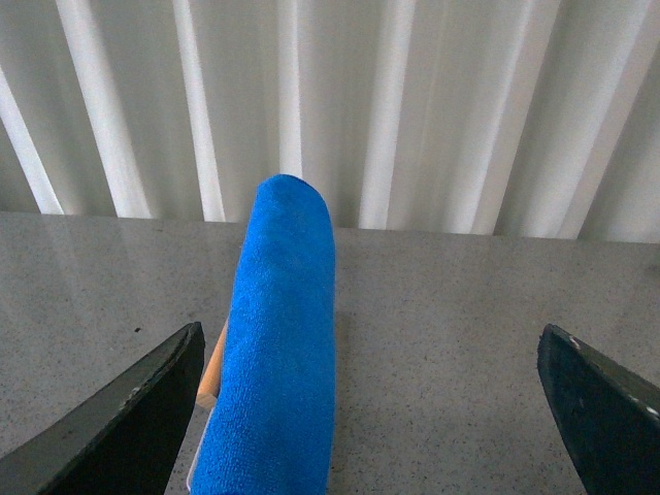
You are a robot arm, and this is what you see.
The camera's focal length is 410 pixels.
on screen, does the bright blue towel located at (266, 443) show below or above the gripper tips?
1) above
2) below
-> 2
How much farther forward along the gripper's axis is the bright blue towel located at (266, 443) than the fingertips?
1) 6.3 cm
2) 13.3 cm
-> 1
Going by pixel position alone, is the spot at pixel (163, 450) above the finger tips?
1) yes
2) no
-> 2
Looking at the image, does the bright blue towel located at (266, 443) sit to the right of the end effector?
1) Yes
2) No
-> 2
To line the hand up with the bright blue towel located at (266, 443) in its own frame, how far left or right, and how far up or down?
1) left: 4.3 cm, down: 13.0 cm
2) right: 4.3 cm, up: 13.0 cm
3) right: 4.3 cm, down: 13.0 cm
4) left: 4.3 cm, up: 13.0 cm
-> 1
